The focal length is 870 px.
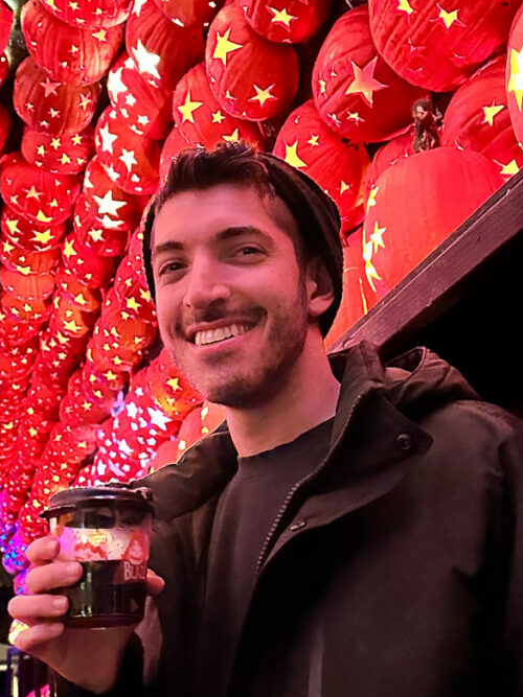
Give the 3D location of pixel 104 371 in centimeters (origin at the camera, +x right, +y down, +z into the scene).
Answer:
(-107, 16, 585)

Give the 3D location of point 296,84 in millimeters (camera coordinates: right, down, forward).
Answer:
(123, -942, 3117)

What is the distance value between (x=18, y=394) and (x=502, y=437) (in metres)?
7.26

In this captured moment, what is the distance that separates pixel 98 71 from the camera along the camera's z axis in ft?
12.6

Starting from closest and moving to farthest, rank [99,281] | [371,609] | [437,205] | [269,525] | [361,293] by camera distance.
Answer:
[371,609] < [269,525] < [437,205] < [361,293] < [99,281]

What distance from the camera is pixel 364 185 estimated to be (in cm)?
284

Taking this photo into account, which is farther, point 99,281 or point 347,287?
point 99,281

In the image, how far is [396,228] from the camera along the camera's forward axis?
6.75 feet

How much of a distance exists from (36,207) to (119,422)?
1583 mm

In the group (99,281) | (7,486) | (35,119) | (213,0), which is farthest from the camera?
(7,486)

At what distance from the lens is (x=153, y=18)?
343 centimetres

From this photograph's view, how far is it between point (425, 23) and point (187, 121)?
1.35 meters

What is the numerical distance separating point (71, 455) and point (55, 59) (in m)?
4.62

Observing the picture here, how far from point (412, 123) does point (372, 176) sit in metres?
0.19

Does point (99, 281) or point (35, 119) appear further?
point (99, 281)

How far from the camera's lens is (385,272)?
212 cm

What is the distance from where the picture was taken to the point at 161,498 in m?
1.34

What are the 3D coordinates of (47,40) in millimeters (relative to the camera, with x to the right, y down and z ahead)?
(-912, -1314, 3688)

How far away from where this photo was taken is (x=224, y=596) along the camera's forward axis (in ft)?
3.92

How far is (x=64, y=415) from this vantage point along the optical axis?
7202 millimetres

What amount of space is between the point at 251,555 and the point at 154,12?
278 cm

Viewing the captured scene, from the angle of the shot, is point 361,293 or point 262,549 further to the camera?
point 361,293

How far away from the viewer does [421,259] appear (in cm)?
203
